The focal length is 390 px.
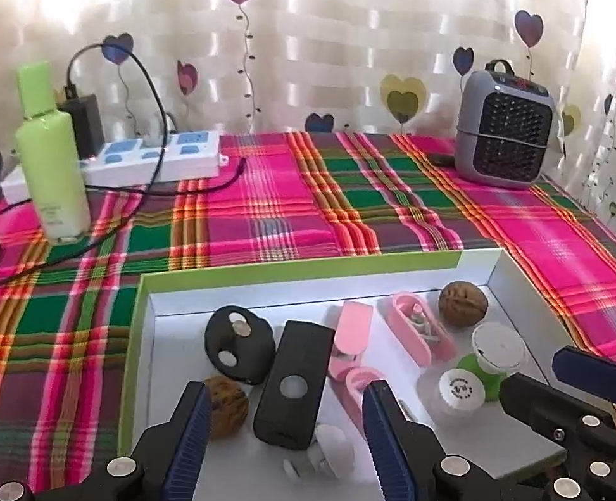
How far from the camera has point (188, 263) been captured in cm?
27.4

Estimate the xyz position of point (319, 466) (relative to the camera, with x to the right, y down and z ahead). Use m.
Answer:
(0.006, 0.092, 0.149)

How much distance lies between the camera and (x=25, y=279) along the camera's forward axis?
24.8cm

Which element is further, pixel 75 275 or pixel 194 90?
pixel 194 90

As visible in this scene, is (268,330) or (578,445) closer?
(578,445)

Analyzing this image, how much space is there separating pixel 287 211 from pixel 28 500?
0.304 metres

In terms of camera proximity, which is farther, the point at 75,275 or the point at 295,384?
the point at 75,275

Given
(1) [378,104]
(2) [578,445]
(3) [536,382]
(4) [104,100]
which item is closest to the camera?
(2) [578,445]

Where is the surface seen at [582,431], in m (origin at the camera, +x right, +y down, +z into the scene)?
(0.093, 0.057, 0.096)

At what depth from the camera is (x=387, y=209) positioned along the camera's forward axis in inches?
13.72

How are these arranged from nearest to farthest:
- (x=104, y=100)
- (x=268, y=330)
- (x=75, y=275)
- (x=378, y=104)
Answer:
1. (x=268, y=330)
2. (x=75, y=275)
3. (x=104, y=100)
4. (x=378, y=104)

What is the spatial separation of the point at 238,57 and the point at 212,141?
0.144 metres

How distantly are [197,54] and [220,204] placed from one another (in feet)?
0.807

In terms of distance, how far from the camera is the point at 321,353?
18.9 centimetres

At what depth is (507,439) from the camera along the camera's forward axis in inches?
6.84

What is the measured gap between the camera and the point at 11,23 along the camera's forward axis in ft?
1.104

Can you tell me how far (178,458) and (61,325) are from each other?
0.637 ft

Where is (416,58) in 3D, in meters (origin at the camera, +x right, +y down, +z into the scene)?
(0.159, -0.280, 0.504)

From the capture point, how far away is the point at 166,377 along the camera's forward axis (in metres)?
0.194

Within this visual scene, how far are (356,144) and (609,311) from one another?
349mm

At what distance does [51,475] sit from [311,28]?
1.707 feet

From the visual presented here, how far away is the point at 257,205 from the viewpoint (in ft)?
1.123

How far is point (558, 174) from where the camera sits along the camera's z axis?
22.74 inches
